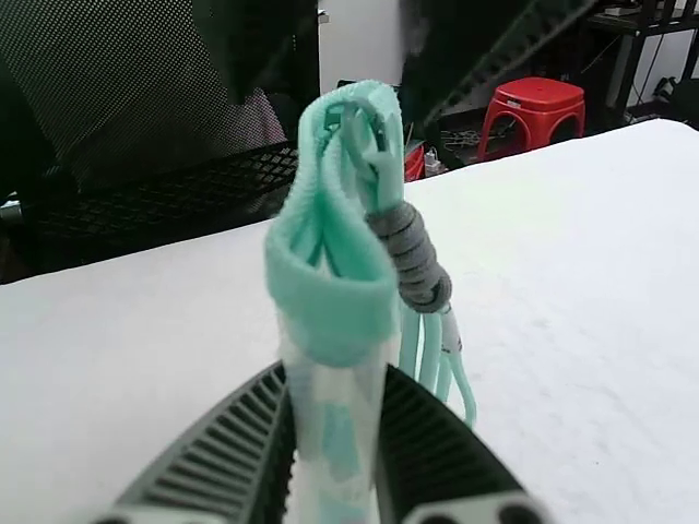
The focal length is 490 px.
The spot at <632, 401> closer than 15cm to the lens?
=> No
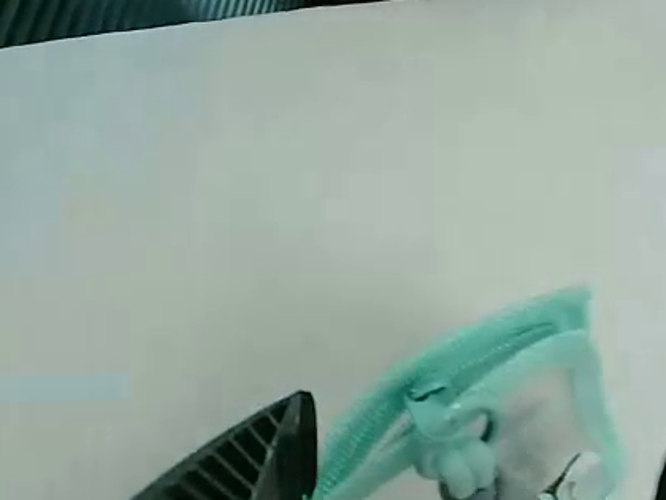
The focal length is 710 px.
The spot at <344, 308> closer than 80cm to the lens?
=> Yes
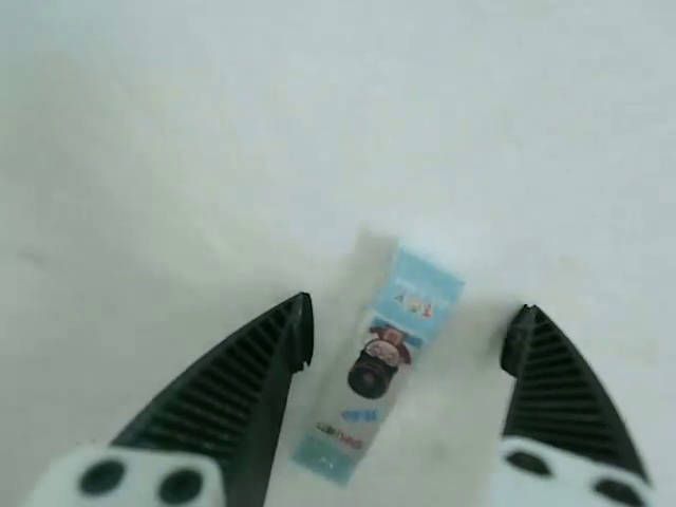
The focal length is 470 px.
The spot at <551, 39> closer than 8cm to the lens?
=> No
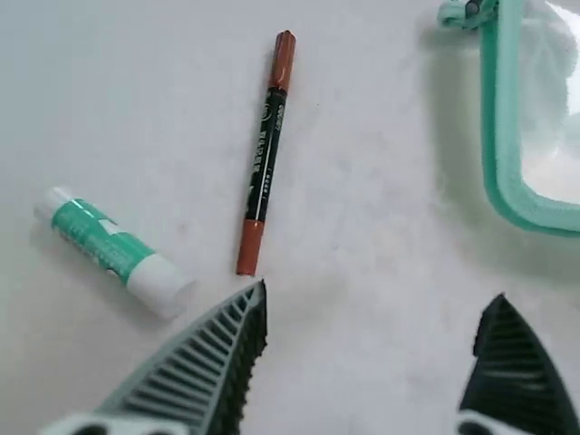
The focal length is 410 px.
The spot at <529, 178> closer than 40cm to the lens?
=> Yes
